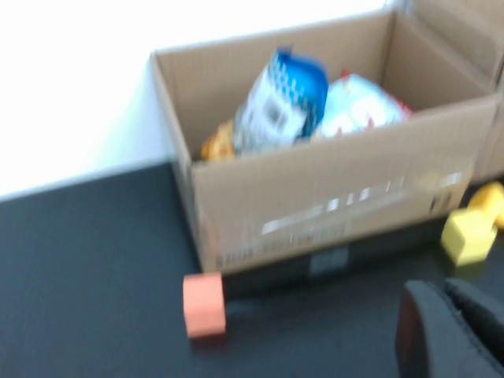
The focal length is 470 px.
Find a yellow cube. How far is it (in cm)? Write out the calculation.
Position in the image: (469, 232)
Edge pixels: (454, 264), (480, 210)
Span in pixels = sqrt((480 - 454)^2 + (264 - 210)^2) = 60 px
Real span: about 7.0 cm
Distance = focal length * real span / span in pixels = 470 * 7.0 / 60 = 54.8 cm
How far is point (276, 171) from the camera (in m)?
0.431
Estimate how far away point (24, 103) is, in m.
0.546
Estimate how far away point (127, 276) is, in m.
0.519
